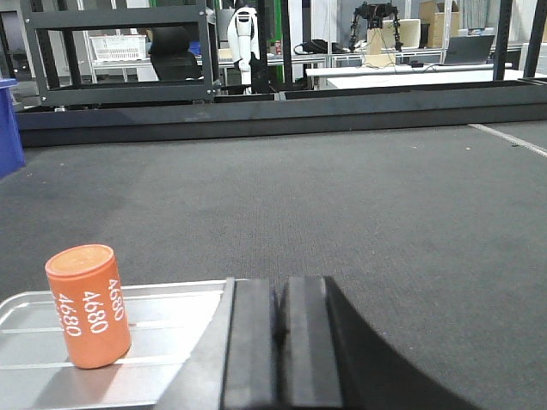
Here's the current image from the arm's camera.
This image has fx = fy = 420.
Prompt: How far is the capacitor at (88, 305) from where the picture was taken?
Response: about 11.7 inches

Prompt: How far is pixel (292, 204) from where the picture was taken?
Response: about 23.7 inches

Prompt: Which sits in front relative to the camera, pixel (393, 134) or pixel (384, 323)?
Response: pixel (384, 323)

